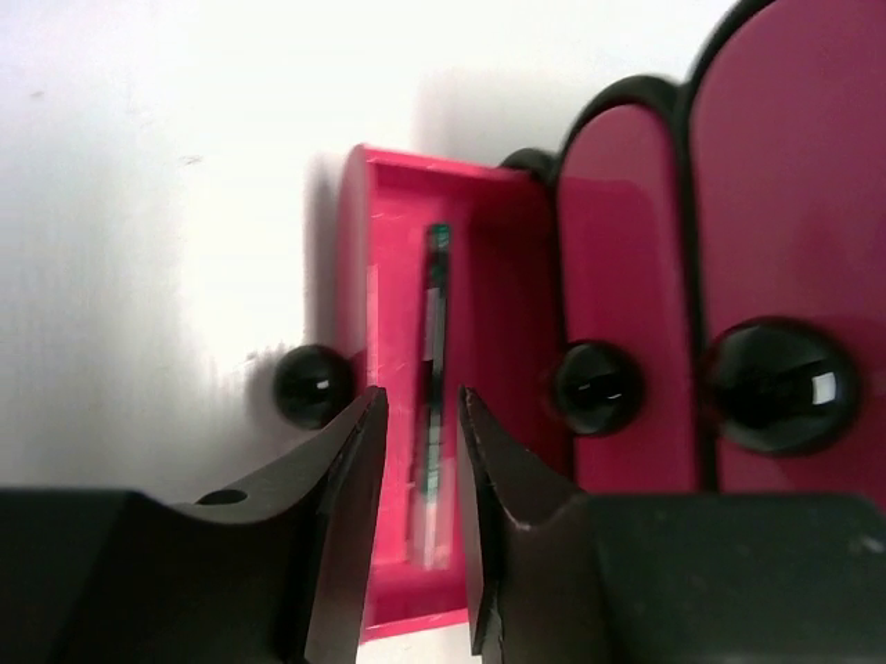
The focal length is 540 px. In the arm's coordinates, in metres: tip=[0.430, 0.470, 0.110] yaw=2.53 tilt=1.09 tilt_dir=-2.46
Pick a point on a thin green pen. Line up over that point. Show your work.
Thin green pen: pixel (436, 374)
Where the gripper would land: (333, 404)
Error right in the picture ≈ 0.040 m
Error up in the picture ≈ 0.013 m
Picture right, in the arm's axes = (cos(yaw), sin(yaw)) = (cos(2.53), sin(2.53)) = (-0.819, 0.574)
Picture up, in the arm's axes = (-sin(yaw), cos(yaw)) = (-0.574, -0.819)
Move = error right * picture right + error up * picture up = 0.040 * (-0.819, 0.574) + 0.013 * (-0.574, -0.819) = (-0.040, 0.012) m
New position = tip + move = (0.430, 0.470) + (-0.040, 0.012) = (0.390, 0.482) m
Distance to move = sqrt((-0.040)^2 + 0.012^2) = 0.042 m
Lined up to begin with (within 0.02 m)? 0.042 >= 0.02, so no
